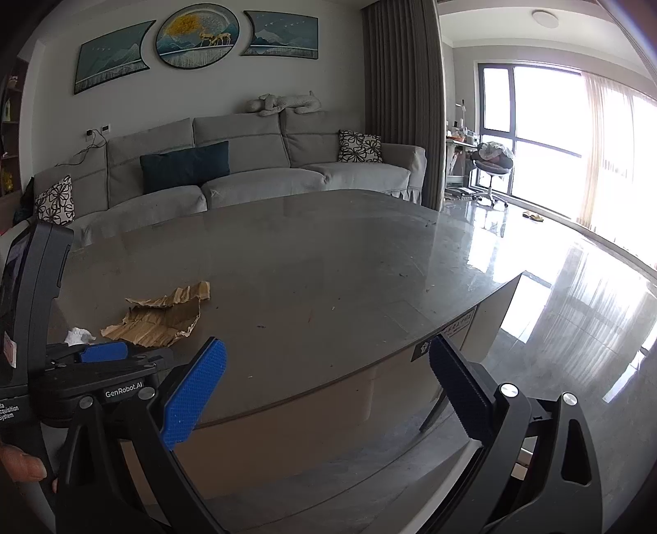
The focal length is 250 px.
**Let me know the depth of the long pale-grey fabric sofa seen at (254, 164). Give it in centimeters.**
169.9 cm

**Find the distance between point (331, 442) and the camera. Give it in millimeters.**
261 mm

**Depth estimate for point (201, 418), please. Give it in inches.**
6.0 in

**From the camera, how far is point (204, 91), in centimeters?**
148.8 cm

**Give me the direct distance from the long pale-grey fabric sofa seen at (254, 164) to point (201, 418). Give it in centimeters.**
184.5 cm

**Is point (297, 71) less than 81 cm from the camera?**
no

